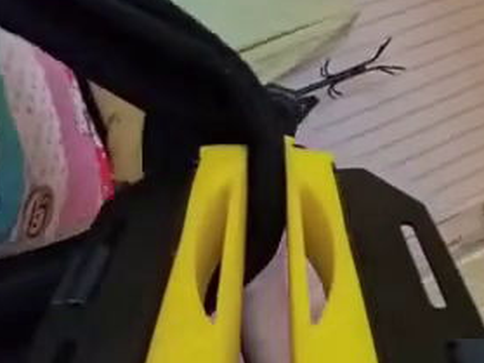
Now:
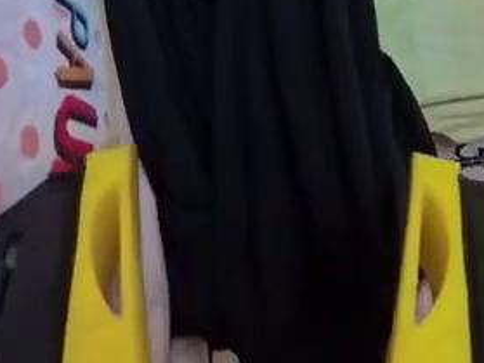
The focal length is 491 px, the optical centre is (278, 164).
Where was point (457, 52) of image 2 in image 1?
[231, 7]
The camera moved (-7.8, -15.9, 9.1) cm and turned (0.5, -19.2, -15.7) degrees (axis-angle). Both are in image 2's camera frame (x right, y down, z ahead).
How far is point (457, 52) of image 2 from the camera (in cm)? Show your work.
In image 1: (231, 7)
Lens distortion: too large to triangulate
Depth ≈ 211.0 cm
